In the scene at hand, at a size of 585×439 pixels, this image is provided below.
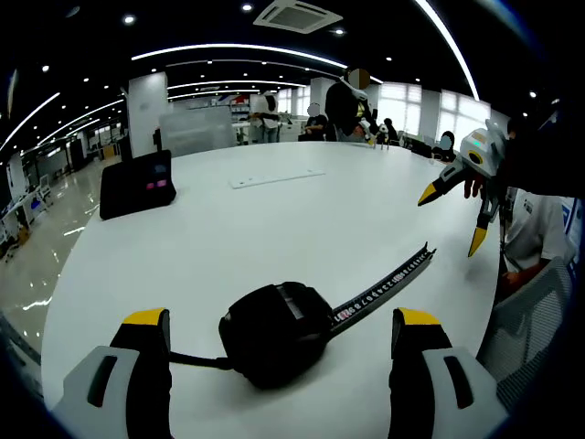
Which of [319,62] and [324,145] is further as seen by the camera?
[319,62]

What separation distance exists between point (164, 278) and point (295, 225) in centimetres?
23.3

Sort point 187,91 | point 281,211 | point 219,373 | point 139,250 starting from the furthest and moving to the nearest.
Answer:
point 187,91 → point 281,211 → point 139,250 → point 219,373

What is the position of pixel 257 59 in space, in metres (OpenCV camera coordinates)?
(-0.804, -4.168, 3.591)

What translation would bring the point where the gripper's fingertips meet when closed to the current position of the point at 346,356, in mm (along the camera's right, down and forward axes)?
(52, 69, 32)

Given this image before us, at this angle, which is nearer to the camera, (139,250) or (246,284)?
(246,284)

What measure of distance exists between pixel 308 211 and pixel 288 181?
17.9 cm

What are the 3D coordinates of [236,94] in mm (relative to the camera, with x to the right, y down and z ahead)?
(-1788, -4374, 5372)

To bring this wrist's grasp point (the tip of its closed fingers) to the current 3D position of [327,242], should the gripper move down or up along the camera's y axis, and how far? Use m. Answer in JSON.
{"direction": "up", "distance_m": 0.028}

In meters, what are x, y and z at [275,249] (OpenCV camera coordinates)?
(-0.020, 0.038, 0.286)

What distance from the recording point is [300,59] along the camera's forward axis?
3799 mm

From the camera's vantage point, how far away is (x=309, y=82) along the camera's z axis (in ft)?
18.583

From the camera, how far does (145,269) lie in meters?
0.225

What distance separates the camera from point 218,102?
527.7cm

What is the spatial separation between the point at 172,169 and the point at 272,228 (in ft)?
1.988

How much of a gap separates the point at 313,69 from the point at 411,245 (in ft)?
19.674

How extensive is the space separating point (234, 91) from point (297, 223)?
272.89 inches

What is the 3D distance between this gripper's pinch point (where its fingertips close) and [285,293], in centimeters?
1.5

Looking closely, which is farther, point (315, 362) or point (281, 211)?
point (281, 211)

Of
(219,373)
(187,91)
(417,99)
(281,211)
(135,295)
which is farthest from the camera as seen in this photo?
(187,91)

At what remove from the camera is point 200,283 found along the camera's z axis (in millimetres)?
218

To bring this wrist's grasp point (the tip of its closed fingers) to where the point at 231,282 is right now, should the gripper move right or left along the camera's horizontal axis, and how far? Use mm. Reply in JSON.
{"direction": "left", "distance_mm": 75}

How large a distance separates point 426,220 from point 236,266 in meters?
0.424

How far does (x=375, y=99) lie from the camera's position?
504.9 cm

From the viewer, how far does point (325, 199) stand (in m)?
0.439

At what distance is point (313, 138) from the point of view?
3.205 metres

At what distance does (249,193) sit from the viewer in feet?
1.493
